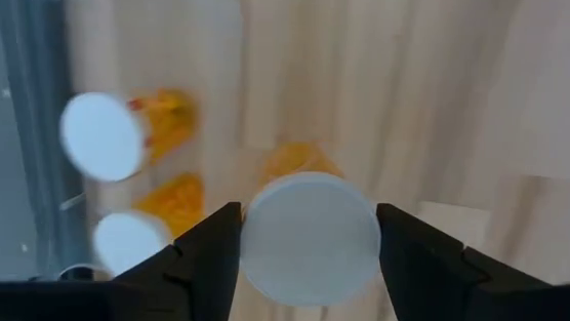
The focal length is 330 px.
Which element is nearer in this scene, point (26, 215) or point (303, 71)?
point (303, 71)

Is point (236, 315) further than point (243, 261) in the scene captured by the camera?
Yes

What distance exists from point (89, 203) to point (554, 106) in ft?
1.025

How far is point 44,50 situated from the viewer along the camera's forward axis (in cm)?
22.5

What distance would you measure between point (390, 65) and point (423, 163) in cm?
6.1

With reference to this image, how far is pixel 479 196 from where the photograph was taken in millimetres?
197

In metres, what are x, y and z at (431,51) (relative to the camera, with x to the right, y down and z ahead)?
(0.079, -0.059, 0.181)

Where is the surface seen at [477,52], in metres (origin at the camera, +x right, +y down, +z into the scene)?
(0.102, -0.057, 0.177)

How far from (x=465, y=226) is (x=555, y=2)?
4.96 inches

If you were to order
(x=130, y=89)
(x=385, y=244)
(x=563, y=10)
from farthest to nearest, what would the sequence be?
(x=130, y=89) → (x=563, y=10) → (x=385, y=244)

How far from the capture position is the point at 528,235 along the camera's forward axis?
19.7 cm

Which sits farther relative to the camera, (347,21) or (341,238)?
(347,21)

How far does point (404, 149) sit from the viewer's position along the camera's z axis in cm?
19.8

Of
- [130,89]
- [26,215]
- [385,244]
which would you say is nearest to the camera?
[385,244]

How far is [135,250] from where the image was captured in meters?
0.171

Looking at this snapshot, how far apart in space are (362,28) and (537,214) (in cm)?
14.8

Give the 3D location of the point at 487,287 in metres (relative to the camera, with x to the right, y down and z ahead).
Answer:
(0.035, 0.022, 0.057)

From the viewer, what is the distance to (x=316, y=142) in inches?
8.18

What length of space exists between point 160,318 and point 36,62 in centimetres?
25.2

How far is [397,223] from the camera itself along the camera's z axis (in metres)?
0.089

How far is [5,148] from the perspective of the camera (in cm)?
24.2

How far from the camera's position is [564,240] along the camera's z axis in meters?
0.194

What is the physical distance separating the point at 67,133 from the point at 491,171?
226 mm
